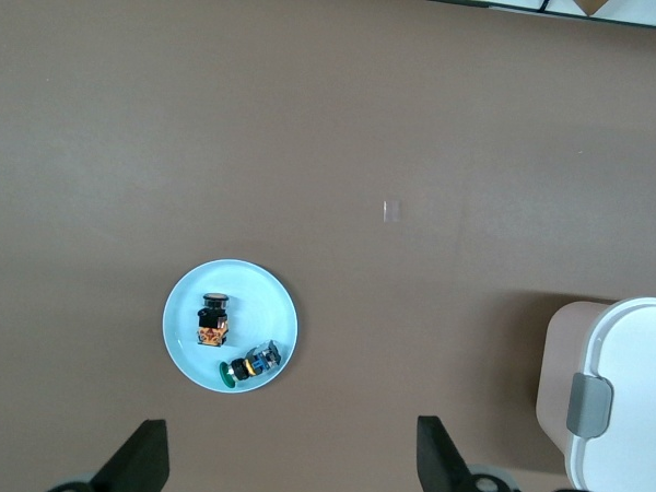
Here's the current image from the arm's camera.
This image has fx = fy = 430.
Laterally, the blue plate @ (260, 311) lies away from the gripper tips by 0.08 metres left.
Looking down the gripper's axis, the fingertips are behind the blue plate by 0.43 metres.
